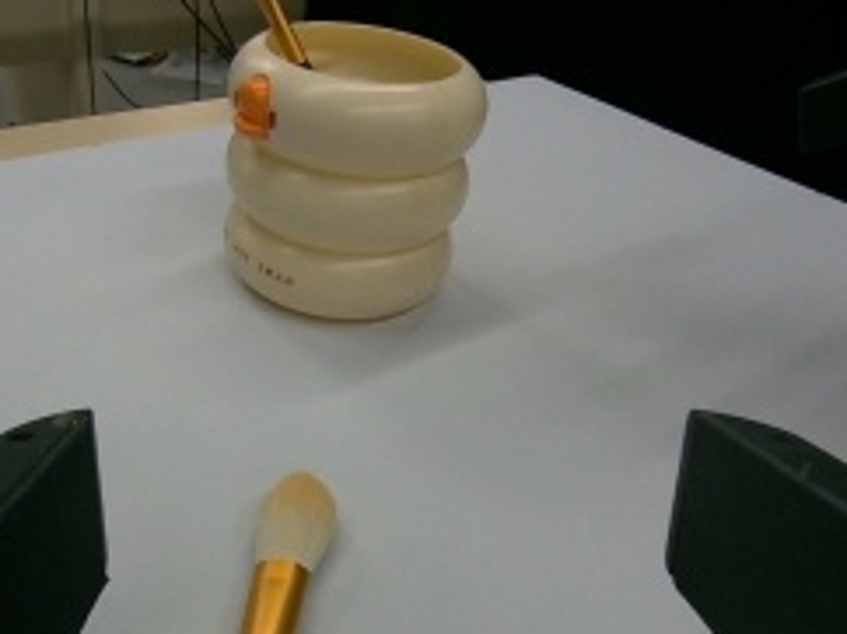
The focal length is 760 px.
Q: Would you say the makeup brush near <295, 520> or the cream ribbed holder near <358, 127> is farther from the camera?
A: I'd go with the cream ribbed holder.
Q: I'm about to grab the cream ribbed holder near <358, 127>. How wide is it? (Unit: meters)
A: roughly 0.096 meters
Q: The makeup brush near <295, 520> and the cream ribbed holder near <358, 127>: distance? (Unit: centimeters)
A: Looks like 14.0 centimeters.
